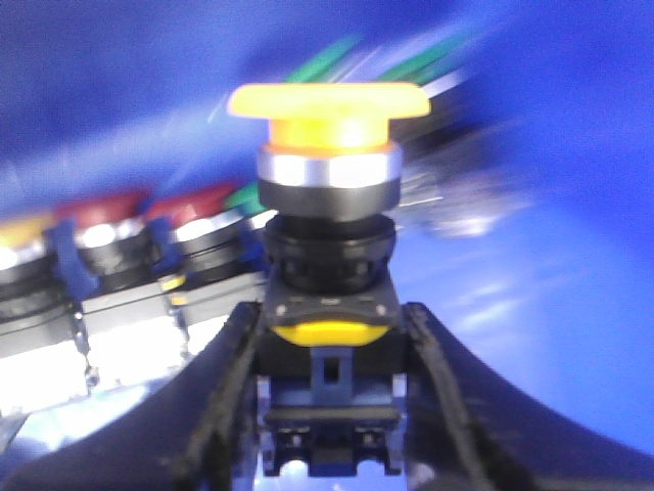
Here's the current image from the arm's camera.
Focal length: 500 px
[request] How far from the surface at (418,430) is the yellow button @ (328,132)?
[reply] Straight-line distance, the yellow button @ (328,132) to the surface at (418,430): 6.2 centimeters.
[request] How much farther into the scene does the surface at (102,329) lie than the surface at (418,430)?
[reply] Along the viewing axis, the surface at (102,329) lies beyond the surface at (418,430) by 10.3 centimeters.
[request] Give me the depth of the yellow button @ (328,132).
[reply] The range from the camera to the yellow button @ (328,132) is 10.1 centimeters.
